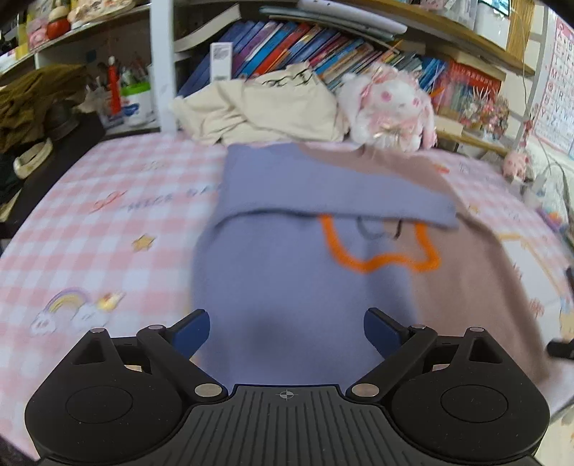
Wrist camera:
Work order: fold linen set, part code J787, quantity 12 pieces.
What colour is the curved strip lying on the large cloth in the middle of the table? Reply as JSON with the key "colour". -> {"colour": "orange"}
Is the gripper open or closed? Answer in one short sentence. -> The gripper is open.
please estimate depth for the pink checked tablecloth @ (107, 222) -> It's about 11.0 inches away.
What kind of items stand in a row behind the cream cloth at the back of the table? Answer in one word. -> Books
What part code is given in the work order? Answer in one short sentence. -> The part code is J787.
